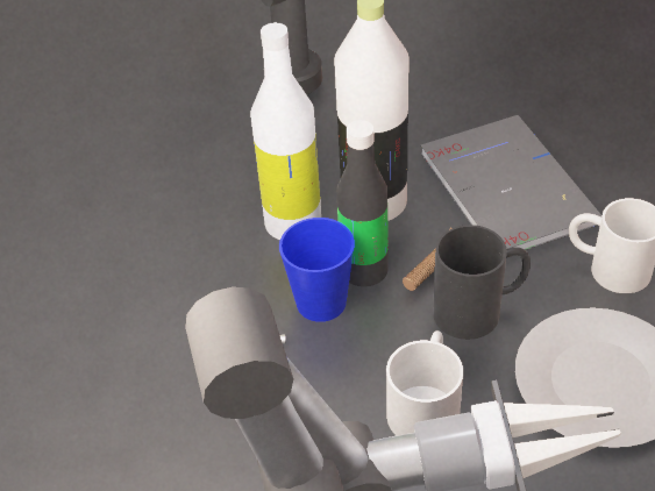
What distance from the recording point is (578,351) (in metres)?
1.24

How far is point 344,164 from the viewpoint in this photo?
135.3cm

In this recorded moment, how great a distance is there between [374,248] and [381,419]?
213 millimetres

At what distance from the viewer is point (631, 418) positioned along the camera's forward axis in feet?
3.83

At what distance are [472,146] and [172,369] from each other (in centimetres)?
52.8

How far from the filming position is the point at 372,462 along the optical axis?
1004 millimetres

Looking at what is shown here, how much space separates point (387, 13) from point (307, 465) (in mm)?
1015

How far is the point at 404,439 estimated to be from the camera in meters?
1.02

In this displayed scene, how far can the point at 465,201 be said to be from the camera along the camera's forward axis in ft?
4.59

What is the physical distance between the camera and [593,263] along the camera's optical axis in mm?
1312

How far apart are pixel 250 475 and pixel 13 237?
501 millimetres

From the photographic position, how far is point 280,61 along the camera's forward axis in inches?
47.50

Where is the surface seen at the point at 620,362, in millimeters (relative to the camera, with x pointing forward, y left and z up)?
(1222, -339, -135)

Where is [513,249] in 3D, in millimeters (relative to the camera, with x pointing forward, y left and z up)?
(1224, -215, -5)

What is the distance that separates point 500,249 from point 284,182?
280mm

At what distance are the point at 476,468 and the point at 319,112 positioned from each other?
716 mm

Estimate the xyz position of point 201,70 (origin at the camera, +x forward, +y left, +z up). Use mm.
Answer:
(1646, 194, 270)

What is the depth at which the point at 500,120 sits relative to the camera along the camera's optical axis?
150.9cm
